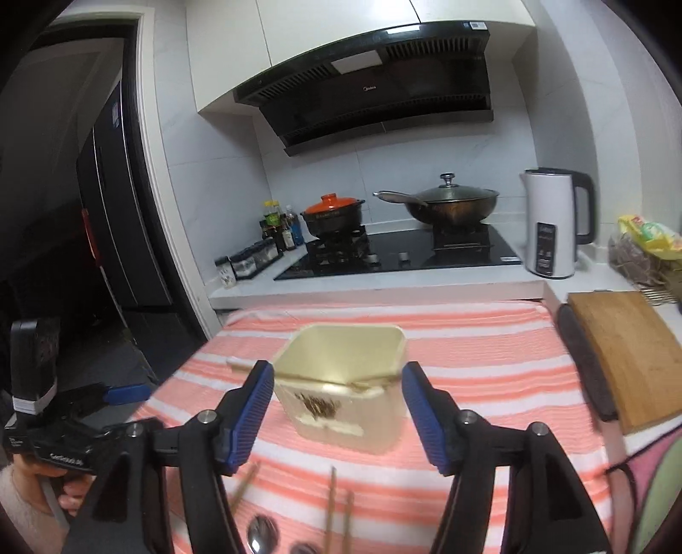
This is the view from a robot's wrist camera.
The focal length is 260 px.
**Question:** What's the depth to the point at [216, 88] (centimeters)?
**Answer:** I'd estimate 67.9 centimeters.

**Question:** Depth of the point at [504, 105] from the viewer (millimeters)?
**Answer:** 677 millimeters.

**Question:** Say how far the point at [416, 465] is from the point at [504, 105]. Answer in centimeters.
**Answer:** Just about 120.2 centimeters.

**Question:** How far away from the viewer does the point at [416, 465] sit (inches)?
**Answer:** I'd say 10.2 inches.

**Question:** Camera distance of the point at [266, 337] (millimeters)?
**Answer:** The camera is 627 millimeters from the point at [266, 337].

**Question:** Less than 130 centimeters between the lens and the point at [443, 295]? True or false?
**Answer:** True.

